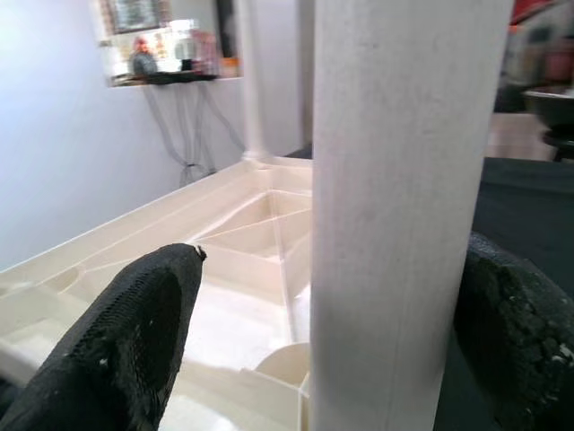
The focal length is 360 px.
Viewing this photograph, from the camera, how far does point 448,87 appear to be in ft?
0.19

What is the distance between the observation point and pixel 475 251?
0.259 feet

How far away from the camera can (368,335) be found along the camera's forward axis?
0.246 ft

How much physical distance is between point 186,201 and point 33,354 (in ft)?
0.83

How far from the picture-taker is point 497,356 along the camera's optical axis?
0.225 feet

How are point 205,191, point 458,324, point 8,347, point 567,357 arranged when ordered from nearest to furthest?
point 567,357
point 458,324
point 8,347
point 205,191

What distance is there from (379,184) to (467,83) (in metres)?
0.02

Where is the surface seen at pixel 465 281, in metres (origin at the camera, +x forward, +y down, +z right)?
(0.078, 0.015, 0.038)

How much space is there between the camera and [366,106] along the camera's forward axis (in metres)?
0.06

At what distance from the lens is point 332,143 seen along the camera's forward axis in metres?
0.07

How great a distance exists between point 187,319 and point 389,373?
0.05 meters

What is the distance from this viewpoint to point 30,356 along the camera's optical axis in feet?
0.67

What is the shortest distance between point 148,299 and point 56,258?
0.901 feet

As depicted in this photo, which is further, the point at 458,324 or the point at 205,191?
the point at 205,191

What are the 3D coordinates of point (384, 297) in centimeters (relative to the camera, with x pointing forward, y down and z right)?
(7.1, 1.7, 1.9)

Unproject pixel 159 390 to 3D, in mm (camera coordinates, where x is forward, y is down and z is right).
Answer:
(71, 35, -26)

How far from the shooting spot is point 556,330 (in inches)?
2.31

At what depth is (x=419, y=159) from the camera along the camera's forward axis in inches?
2.42

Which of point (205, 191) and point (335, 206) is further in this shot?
point (205, 191)

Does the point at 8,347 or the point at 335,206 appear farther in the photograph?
the point at 8,347

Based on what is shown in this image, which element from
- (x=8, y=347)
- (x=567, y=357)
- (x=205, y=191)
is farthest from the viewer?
(x=205, y=191)

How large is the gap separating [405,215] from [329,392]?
1.93 inches
